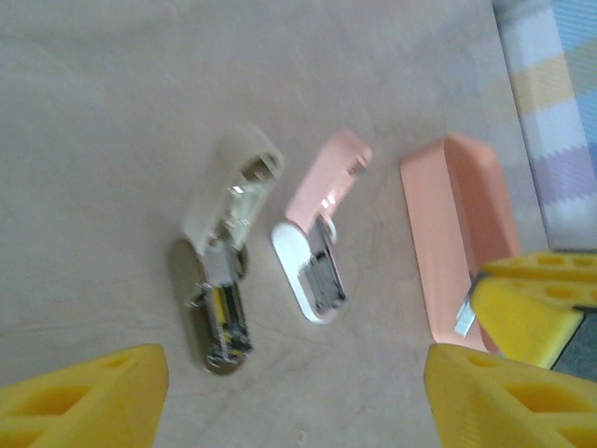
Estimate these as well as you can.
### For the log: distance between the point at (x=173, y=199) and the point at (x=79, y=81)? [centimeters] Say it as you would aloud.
Six centimetres.

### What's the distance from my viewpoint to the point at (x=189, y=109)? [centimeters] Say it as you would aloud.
Nineteen centimetres.

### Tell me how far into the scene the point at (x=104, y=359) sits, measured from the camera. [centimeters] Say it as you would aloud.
Eight centimetres.

